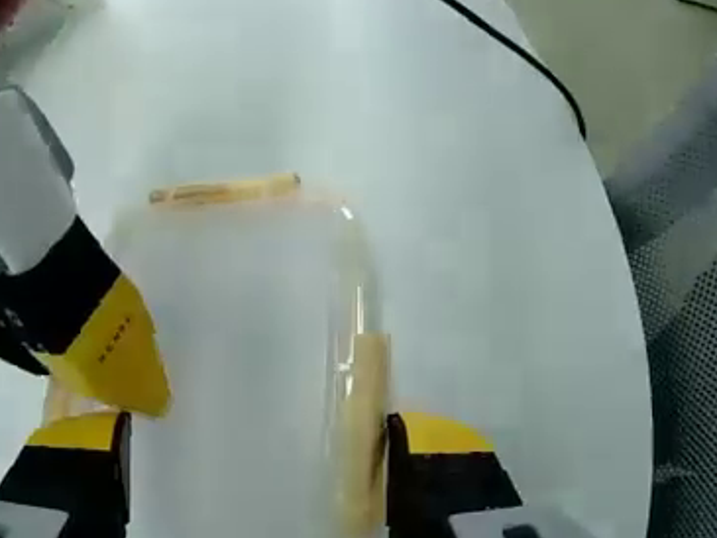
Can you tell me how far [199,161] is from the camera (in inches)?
10.01

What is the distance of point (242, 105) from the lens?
269mm

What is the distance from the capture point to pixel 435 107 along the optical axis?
249 millimetres

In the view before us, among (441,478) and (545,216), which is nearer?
(441,478)

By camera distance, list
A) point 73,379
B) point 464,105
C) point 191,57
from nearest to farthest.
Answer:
point 73,379, point 464,105, point 191,57

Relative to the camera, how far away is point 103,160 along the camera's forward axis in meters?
0.269

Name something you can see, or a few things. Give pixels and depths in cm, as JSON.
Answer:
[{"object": "white table", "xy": [289, 32], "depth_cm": 29.6}]

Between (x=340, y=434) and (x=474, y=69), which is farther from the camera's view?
(x=474, y=69)

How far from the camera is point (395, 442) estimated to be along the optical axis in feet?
0.351

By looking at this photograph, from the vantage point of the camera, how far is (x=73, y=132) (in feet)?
0.948

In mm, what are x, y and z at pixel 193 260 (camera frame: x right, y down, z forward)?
(-94, -4, 226)

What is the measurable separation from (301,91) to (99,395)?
0.794 feet

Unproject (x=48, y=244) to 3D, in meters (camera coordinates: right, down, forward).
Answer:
(-0.055, -0.003, 0.059)

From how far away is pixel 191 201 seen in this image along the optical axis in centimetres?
24.0

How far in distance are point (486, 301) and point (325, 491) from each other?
0.118 metres

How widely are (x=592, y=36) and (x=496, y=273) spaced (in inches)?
67.27

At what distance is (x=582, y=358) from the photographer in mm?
184

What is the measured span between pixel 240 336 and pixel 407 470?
13.7 cm
